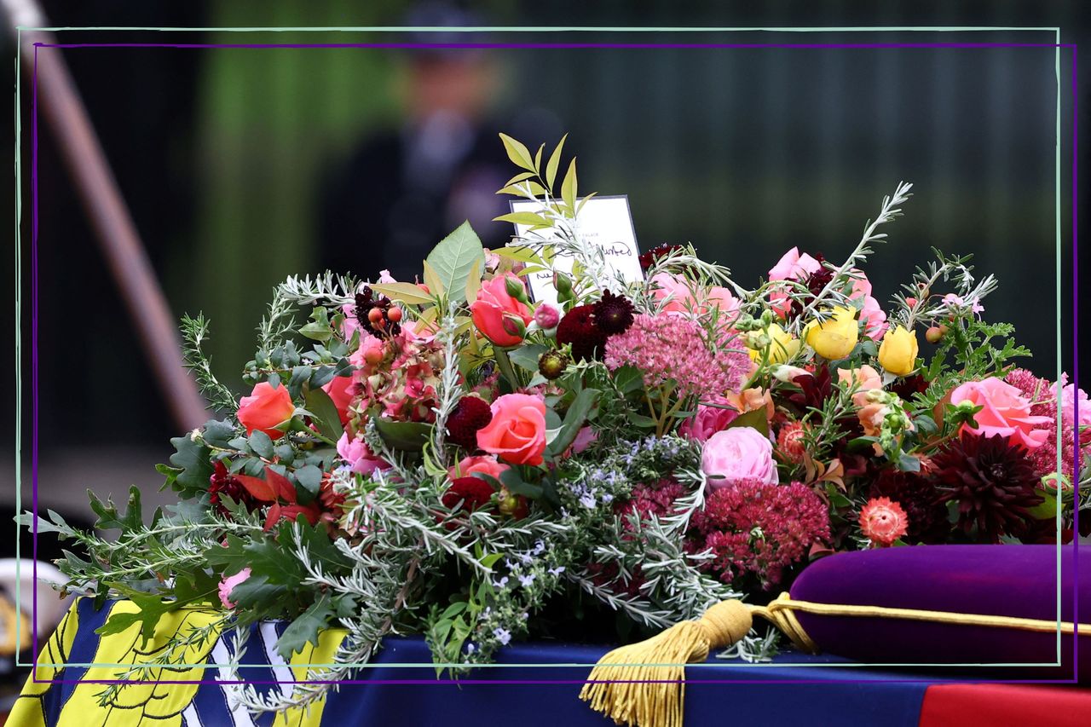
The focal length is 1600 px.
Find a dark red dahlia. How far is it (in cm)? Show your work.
Position in the image: (988, 485)
Endpoints: (950, 443), (1027, 529)
Size in pixels = sqrt((1027 - 950)^2 + (529 - 443)^2) = 115 px
Actual size: about 9.7 cm
Distance from the camera = focal length * actual size / size in pixels = 1600 * 9.7 / 115 = 135.0 cm
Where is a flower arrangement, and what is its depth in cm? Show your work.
Position in the image: (581, 441)
Endpoints: (39, 525), (1086, 395)
Size in pixels = sqrt((1086 - 39)^2 + (525 - 395)^2) = 1055 px
Actual size: about 88.9 cm
Distance from the camera = focal length * actual size / size in pixels = 1600 * 88.9 / 1055 = 134.8 cm
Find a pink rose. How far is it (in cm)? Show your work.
Position in the image: (1001, 412)
Endpoints: (958, 387), (1045, 439)
Size in pixels = sqrt((1045 - 958)^2 + (439 - 387)^2) = 101 px
Actual size: about 9.0 cm
Distance from the camera = focal length * actual size / size in pixels = 1600 * 9.0 / 101 = 142.6 cm
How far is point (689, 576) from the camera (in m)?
1.28
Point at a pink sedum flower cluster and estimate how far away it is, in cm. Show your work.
Position in the image: (677, 357)
Endpoints: (610, 337), (744, 377)
Size in pixels = sqrt((744 - 610)^2 + (377 - 337)^2) = 140 px
Actual size: about 11.3 cm
Distance from the camera = focal length * actual size / size in pixels = 1600 * 11.3 / 140 = 129.1 cm
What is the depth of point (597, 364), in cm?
131.8
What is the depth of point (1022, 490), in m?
1.34
